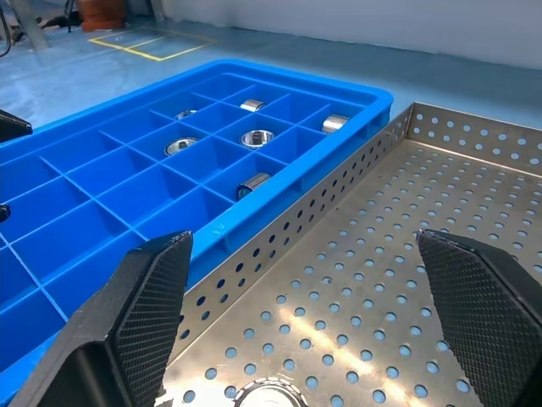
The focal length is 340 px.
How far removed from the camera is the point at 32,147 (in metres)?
0.309

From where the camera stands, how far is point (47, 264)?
0.243m

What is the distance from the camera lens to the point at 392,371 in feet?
0.632

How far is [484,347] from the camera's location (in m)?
0.071

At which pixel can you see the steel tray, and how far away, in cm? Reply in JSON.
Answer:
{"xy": [398, 254], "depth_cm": 25.9}

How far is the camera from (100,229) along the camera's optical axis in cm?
26.8

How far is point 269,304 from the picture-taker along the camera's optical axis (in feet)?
0.758

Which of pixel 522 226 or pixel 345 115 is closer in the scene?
pixel 522 226

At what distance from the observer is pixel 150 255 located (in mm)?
73

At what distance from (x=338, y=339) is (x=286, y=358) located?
35 millimetres

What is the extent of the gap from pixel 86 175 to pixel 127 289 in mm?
270

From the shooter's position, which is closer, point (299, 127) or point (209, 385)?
point (209, 385)

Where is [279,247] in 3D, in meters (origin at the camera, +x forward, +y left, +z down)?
(0.251, -0.012, 0.035)

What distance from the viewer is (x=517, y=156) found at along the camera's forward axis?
0.332m

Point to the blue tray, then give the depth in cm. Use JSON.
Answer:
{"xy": [102, 211], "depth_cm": 25.4}

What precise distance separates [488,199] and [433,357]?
177 millimetres

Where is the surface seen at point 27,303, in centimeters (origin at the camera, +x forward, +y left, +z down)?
(18.4, 12.9, 5.7)

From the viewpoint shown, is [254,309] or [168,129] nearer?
[254,309]

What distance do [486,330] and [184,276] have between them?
0.073 m
